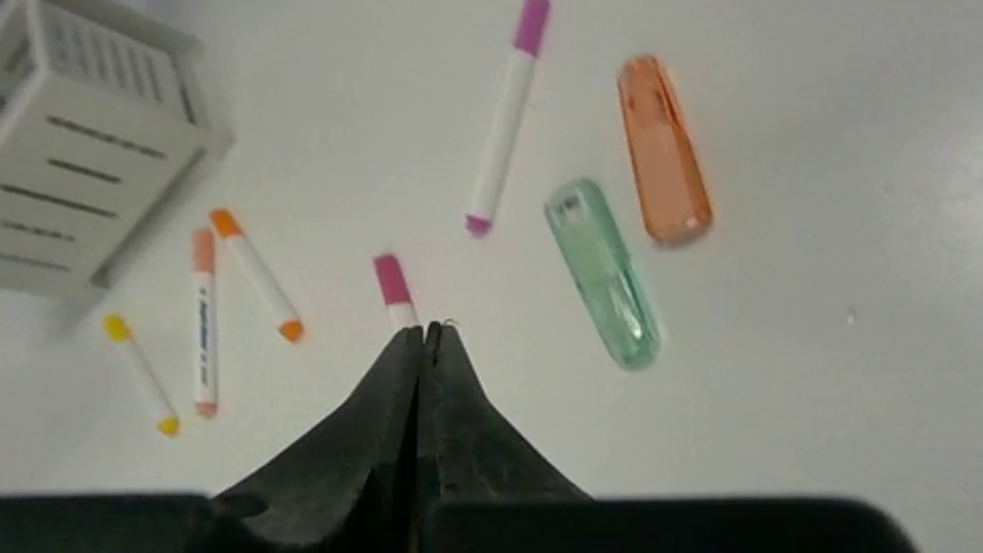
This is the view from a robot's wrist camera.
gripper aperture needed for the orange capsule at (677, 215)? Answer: 23 millimeters
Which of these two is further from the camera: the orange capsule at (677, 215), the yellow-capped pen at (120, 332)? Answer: The yellow-capped pen
